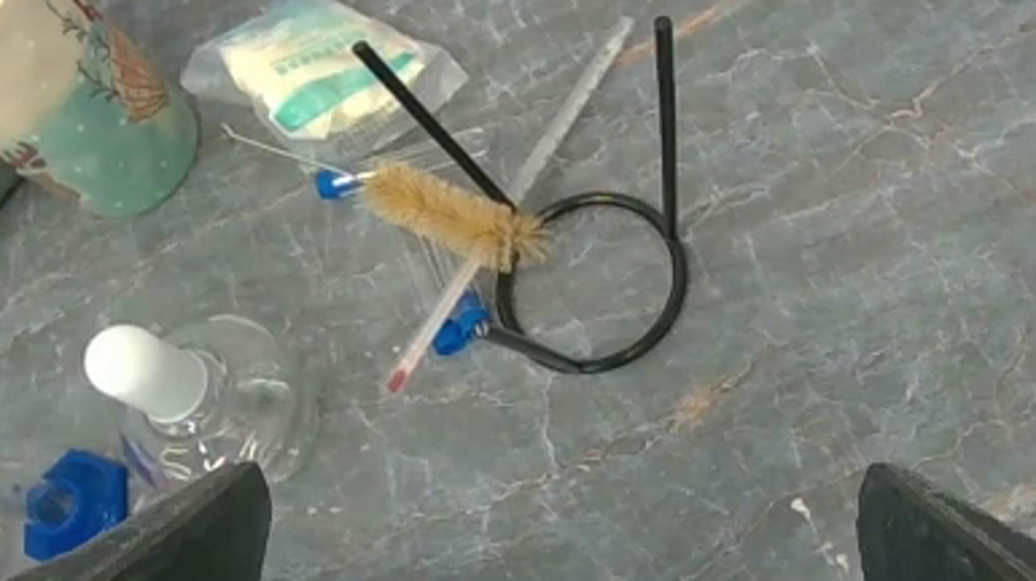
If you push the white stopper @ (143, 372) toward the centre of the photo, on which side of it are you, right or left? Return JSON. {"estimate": "left"}
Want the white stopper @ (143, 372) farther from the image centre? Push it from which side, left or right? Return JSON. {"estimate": "right"}
